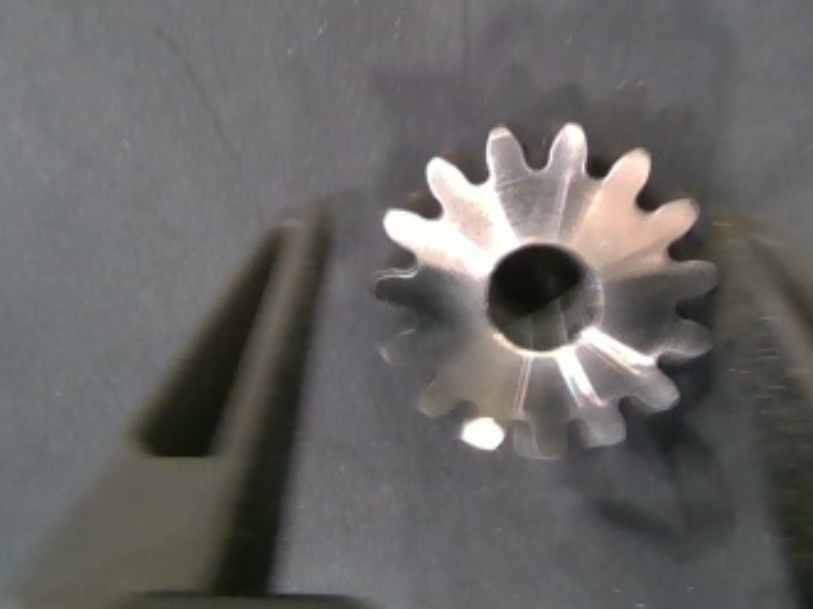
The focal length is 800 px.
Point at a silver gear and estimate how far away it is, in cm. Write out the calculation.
Position in the image: (566, 322)
Endpoints: (377, 290), (708, 290)
Apparent span = 708 - 377 = 331 px
Real span: about 5.6 cm
Depth = focal length * real span / apparent span = 800 * 5.6 / 331 = 13.5 cm
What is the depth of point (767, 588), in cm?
15.5
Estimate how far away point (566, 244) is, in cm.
13.2
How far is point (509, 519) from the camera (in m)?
0.16
